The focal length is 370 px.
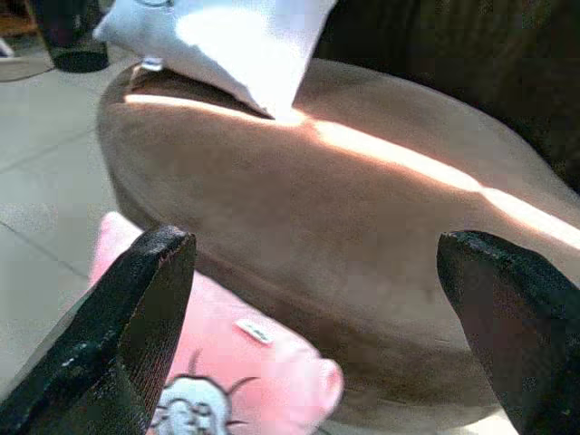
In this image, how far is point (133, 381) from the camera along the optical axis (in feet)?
0.207

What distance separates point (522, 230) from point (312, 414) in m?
0.254

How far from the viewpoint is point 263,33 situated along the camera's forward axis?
39.3 cm

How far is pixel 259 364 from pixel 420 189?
220mm

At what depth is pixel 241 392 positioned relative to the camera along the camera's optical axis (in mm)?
269

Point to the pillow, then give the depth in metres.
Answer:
(245, 363), 0.279 metres

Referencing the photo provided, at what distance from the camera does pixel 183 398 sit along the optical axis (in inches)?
10.82

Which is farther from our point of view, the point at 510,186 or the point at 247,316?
the point at 510,186

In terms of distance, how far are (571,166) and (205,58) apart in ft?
1.523

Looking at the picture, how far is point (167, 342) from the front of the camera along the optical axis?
79 millimetres

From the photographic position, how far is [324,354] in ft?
1.108

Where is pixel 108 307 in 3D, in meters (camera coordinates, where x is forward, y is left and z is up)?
(0.061, 0.030, -0.016)

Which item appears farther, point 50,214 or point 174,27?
point 50,214

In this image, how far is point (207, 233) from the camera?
13.46 inches

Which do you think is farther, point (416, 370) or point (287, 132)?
point (287, 132)

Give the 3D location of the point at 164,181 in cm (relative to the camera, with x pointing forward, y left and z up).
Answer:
(37.1, 12.6, 3.2)

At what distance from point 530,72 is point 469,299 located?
1.893 feet

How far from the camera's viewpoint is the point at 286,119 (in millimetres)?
414
